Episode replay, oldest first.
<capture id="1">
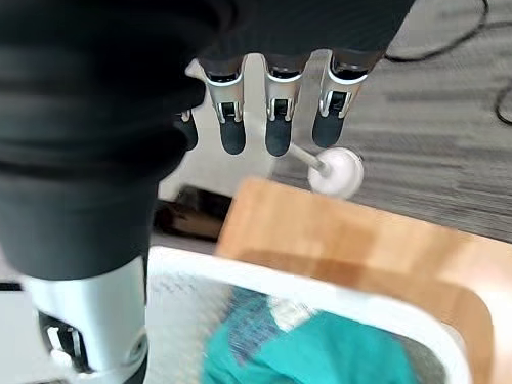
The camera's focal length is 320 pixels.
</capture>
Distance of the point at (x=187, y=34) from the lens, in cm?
5.5 cm
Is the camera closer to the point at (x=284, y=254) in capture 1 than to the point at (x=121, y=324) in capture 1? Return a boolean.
False
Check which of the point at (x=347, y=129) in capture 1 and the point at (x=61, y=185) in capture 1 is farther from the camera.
The point at (x=347, y=129) in capture 1
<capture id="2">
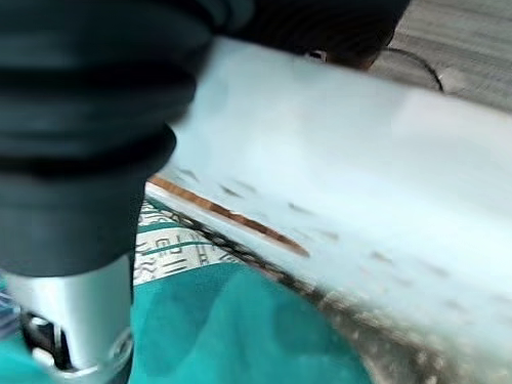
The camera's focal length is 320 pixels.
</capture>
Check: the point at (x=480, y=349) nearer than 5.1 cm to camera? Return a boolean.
False
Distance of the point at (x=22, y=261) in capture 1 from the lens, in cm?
5.4 cm
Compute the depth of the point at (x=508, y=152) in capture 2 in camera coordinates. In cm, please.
5.6 cm
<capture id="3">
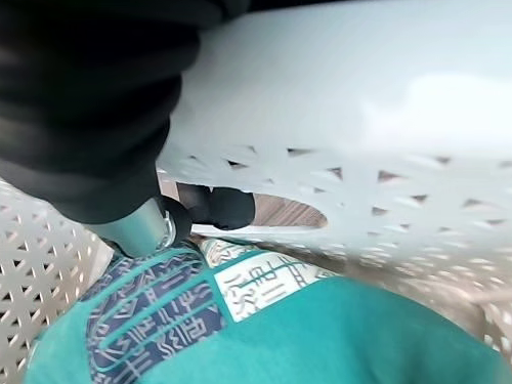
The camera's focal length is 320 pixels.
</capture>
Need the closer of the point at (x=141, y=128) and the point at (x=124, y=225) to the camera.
The point at (x=141, y=128)
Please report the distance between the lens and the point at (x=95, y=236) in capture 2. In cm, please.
6.5 cm
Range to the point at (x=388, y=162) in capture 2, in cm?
6.4 cm
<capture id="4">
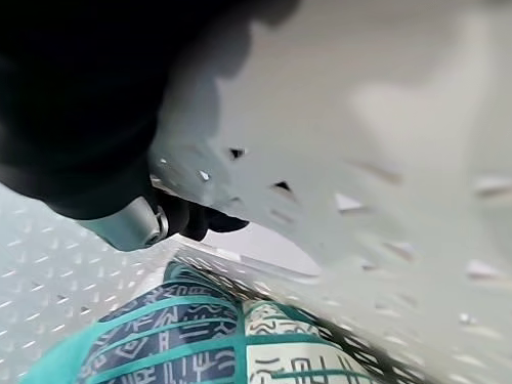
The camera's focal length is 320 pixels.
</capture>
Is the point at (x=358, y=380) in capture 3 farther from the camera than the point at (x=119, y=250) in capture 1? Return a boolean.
True
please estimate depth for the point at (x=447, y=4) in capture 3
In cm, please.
3.9 cm
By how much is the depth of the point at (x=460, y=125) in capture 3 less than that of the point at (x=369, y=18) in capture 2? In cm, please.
2.5 cm
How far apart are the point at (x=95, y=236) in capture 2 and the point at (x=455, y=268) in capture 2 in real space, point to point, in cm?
8.6 cm
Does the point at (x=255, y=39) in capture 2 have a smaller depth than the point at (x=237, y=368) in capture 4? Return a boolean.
True
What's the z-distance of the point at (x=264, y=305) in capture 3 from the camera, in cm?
10.6 cm
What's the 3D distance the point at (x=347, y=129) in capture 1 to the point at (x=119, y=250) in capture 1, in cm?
86.2 cm
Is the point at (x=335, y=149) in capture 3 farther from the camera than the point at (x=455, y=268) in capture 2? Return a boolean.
False
